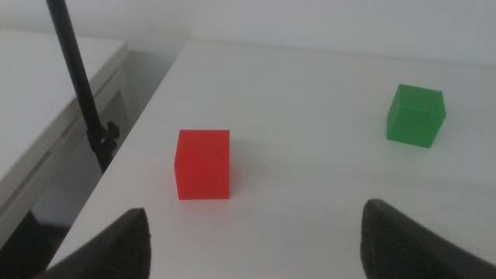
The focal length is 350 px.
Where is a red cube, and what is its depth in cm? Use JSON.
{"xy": [203, 164], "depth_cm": 31.8}
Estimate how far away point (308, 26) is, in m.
0.58
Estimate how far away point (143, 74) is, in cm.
69.2
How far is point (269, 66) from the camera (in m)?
0.57
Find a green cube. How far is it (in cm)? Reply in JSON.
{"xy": [416, 115], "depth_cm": 40.1}
